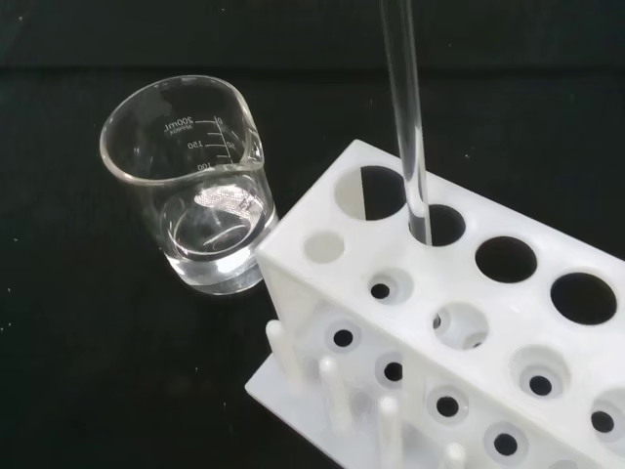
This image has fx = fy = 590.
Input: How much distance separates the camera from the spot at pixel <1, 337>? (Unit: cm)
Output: 33.0
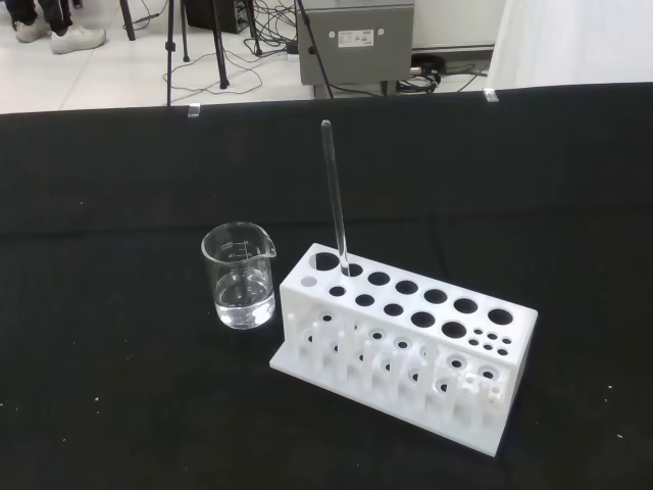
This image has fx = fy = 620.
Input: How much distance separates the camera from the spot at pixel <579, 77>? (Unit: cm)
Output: 142.1
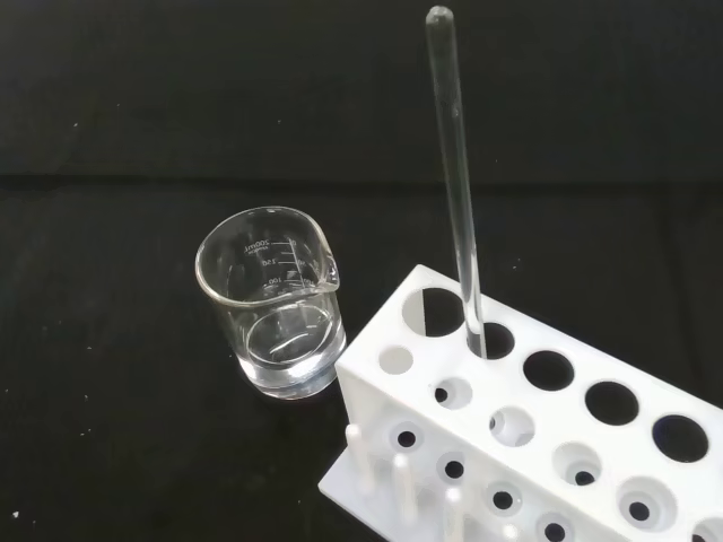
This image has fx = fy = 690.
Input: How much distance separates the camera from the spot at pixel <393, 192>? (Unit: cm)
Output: 50.8
